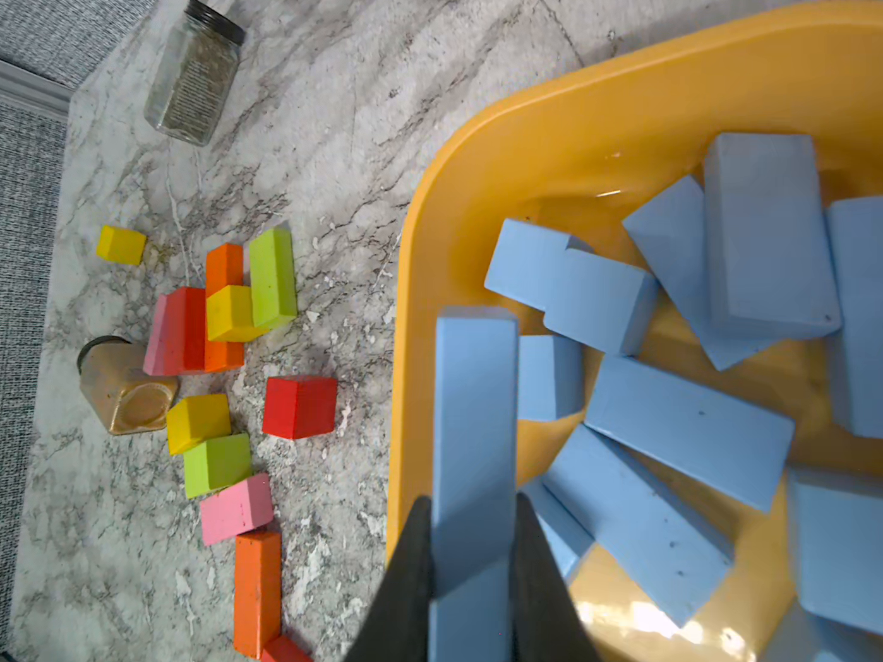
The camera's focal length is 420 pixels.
Q: If a vertical line is drawn on the image halfway between the bottle at 127,396 and the light blue block at 767,243, is the light blue block at 767,243 to its left or right?
A: right
Q: If you cropped rows off the bottom of the photo one at a time, which of the bottle at 127,396 or the light blue block at 767,243 would disappear first?
A: the bottle
Q: To bring the camera into contact with one of the light blue block at 767,243 or the bottle at 127,396, which needs less travel?
A: the light blue block
Q: Would 'it's to the left of the light blue block at 767,243' be a correct hint for locating the bottle at 127,396 in this photo?
A: yes
Q: Would the bottle at 127,396 need a longer hook than the light blue block at 767,243 to pull it in to the camera?
A: yes
